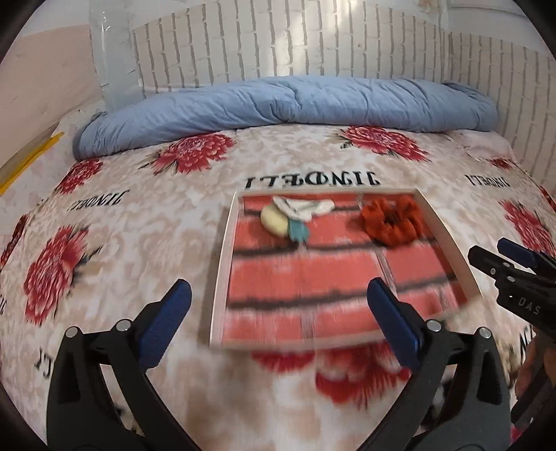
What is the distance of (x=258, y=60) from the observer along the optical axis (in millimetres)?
840

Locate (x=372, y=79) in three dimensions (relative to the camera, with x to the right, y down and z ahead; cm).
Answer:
(40.2, -60.4, 70.7)

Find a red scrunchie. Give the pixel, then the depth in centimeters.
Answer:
(393, 222), 28.5 centimeters

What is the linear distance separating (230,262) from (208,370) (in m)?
0.138

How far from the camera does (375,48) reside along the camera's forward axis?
76.8 cm

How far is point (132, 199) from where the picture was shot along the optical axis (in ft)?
1.337

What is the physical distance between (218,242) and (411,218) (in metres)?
0.281

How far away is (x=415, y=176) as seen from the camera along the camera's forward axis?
0.402m

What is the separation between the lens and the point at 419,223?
0.261m

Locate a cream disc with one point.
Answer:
(275,220)

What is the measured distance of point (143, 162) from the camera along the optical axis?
564 mm

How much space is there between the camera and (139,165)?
54.9 cm

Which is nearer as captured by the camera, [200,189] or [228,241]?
[228,241]

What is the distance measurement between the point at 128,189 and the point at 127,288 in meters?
0.318

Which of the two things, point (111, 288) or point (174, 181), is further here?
point (174, 181)

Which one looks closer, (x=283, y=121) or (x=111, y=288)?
(x=111, y=288)

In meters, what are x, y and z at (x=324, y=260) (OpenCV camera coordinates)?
(0.060, 0.052, 0.272)

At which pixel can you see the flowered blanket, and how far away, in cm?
(115,215), 36.8 cm

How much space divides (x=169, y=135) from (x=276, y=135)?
38.2cm

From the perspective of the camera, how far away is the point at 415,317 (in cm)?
6.9
